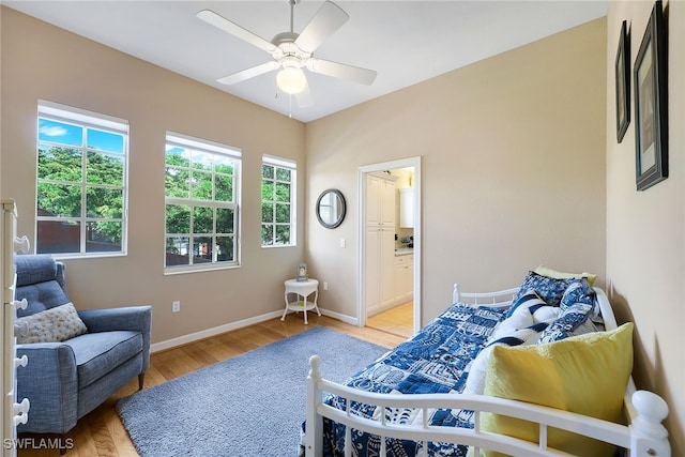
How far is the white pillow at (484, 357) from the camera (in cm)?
111.5
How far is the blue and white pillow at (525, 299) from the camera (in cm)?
179.3
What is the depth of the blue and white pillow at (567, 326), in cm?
116.1
